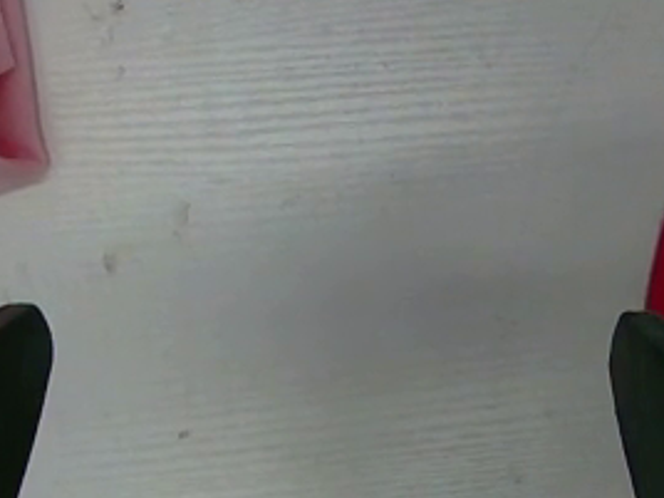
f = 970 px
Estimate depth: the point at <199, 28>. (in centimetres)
31.9 centimetres.
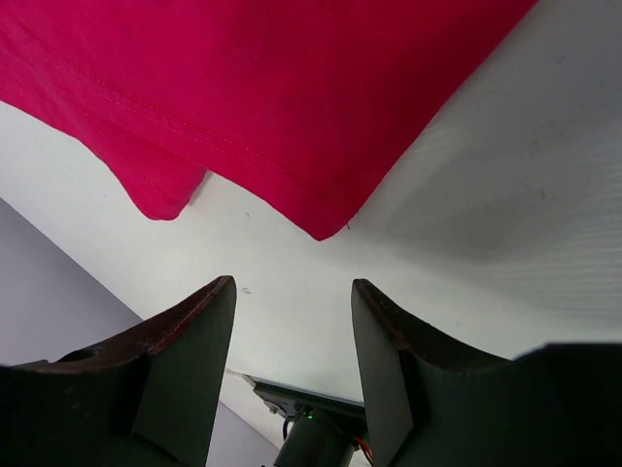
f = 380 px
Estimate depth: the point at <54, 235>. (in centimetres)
40.6 centimetres.
